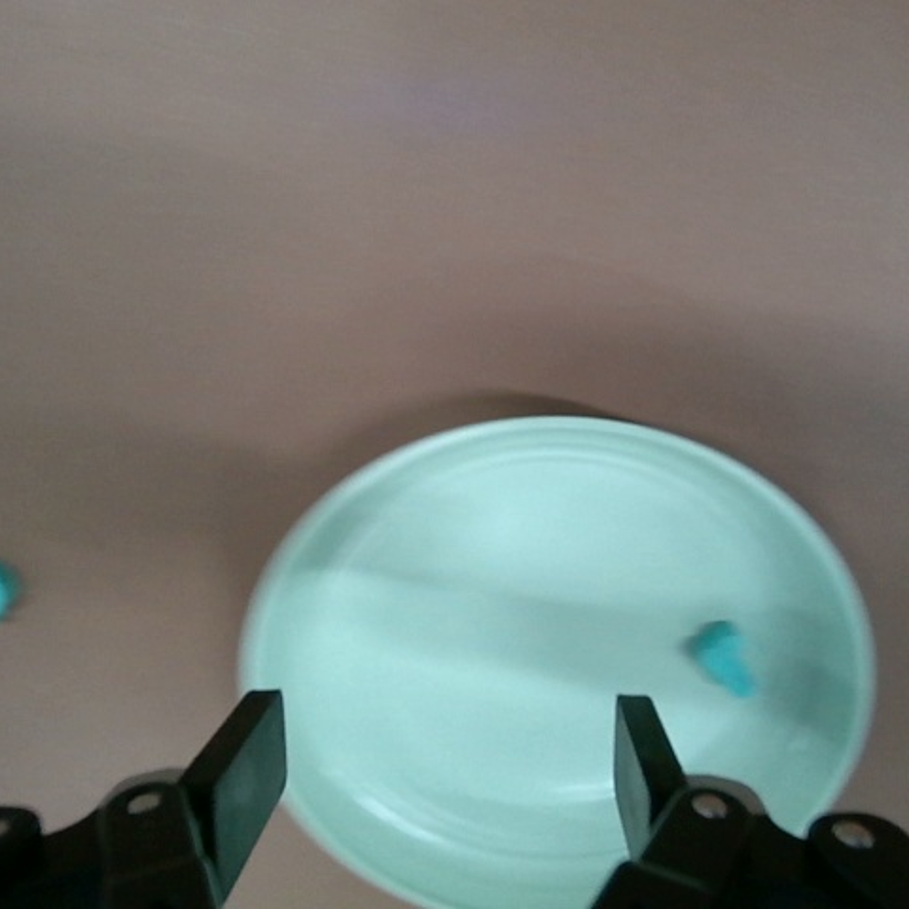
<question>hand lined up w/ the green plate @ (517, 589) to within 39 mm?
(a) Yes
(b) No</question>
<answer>(a) Yes</answer>
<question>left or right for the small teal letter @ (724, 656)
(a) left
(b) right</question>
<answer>(b) right</answer>
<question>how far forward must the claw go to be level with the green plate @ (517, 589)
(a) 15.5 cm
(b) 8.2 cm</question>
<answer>(b) 8.2 cm</answer>
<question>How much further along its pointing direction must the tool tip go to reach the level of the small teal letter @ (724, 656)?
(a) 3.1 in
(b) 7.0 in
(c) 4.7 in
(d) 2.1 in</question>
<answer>(a) 3.1 in</answer>
